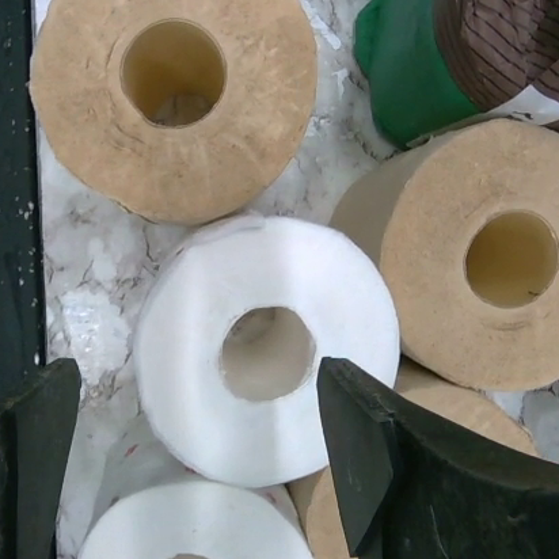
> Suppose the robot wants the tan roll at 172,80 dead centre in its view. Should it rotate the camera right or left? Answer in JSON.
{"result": "left"}
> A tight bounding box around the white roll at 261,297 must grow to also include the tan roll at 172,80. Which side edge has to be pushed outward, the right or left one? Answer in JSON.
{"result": "left"}
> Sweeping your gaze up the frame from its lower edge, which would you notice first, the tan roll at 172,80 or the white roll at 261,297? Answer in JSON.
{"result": "the white roll"}
